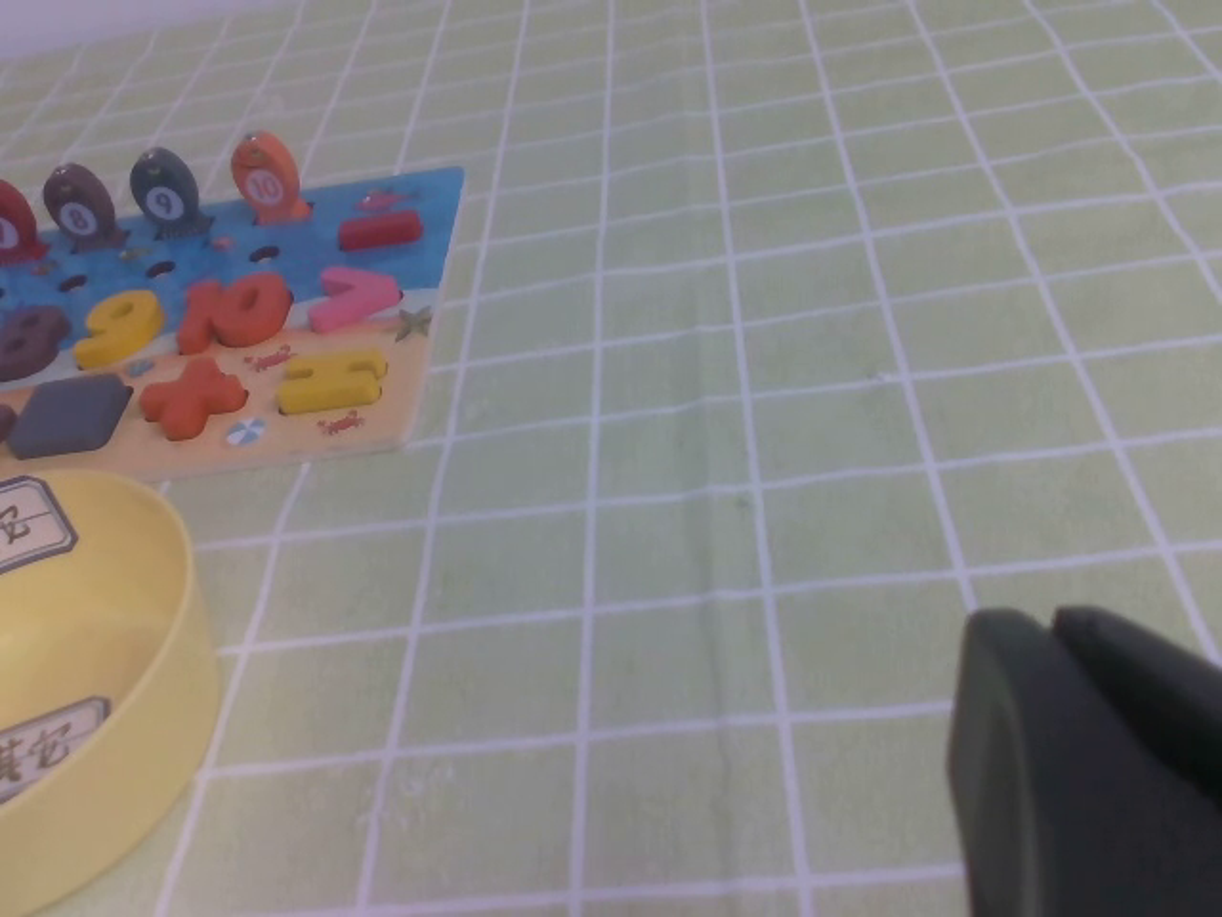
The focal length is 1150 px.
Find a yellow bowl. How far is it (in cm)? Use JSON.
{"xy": [96, 734], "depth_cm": 27.2}
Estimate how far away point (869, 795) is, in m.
0.26
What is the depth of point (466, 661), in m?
0.32
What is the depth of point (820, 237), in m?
0.43
